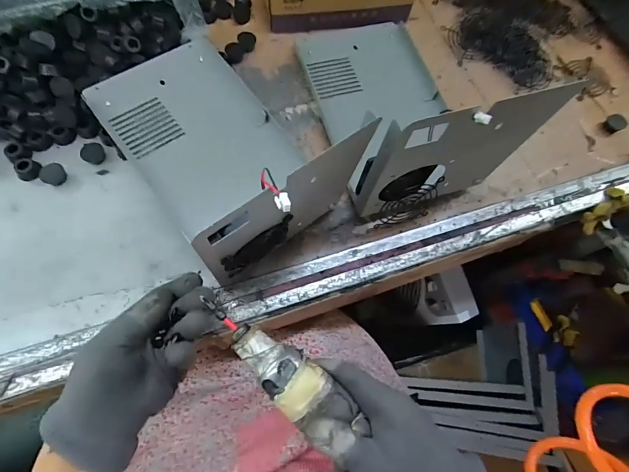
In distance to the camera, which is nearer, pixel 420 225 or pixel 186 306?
pixel 186 306

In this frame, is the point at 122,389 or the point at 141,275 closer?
the point at 122,389

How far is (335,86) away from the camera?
0.446 metres

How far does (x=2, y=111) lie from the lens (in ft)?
1.240

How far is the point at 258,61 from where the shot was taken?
462mm

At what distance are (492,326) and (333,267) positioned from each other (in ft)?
1.896

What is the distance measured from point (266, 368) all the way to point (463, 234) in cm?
26.6

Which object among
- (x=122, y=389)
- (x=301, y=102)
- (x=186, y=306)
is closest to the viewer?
(x=122, y=389)

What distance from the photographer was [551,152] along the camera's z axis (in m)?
0.437

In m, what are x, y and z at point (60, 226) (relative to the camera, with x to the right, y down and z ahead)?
(-0.282, -0.011, 0.381)

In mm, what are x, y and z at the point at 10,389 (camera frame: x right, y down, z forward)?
(-277, 139, 314)

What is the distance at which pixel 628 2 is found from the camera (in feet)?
1.760

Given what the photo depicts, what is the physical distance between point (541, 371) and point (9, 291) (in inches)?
31.78

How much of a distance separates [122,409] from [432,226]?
338 millimetres

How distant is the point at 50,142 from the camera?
15.76 inches

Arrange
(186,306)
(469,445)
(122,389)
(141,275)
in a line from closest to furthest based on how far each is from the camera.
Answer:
(122,389)
(186,306)
(141,275)
(469,445)

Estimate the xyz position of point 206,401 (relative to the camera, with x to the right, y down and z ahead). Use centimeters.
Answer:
(-12.2, 18.7, 38.8)

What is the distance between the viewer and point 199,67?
40.8 centimetres

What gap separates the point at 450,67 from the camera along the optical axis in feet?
1.547

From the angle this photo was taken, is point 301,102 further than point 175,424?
Yes

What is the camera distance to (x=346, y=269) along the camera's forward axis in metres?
0.370

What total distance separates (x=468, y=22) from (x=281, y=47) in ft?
0.890
